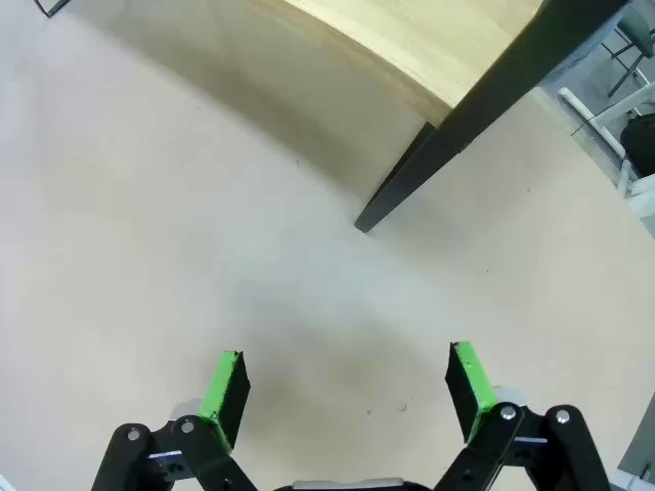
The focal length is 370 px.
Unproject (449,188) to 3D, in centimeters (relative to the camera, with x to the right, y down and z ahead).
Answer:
(9.6, -5.1, 27.7)

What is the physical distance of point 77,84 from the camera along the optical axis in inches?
9.97

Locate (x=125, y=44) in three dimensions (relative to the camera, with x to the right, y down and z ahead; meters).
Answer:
(-0.186, -0.191, 0.263)

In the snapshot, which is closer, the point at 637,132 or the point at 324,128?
the point at 324,128

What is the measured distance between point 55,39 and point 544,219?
50.9 cm

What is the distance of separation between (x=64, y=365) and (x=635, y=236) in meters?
0.553

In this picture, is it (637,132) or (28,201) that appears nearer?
(28,201)

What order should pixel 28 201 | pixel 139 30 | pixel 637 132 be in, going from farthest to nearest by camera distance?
pixel 637 132 > pixel 139 30 > pixel 28 201

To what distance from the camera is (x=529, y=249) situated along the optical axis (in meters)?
0.279

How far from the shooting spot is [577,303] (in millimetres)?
279

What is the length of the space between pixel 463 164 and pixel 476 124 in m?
0.193

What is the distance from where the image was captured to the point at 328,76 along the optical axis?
0.278 meters

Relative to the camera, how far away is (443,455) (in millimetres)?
250

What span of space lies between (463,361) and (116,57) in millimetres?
351

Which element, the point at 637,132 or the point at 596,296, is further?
the point at 637,132

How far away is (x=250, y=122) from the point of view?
0.872 feet

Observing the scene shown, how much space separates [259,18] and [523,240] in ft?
0.989

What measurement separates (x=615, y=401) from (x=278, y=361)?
1.117ft

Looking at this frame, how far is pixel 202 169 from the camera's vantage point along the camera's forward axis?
25.7 centimetres

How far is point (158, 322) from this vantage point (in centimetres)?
24.0

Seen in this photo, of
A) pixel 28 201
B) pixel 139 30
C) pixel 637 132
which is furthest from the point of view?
pixel 637 132

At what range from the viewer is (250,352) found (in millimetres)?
245

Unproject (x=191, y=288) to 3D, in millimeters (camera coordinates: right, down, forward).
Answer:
(-96, 25, 246)
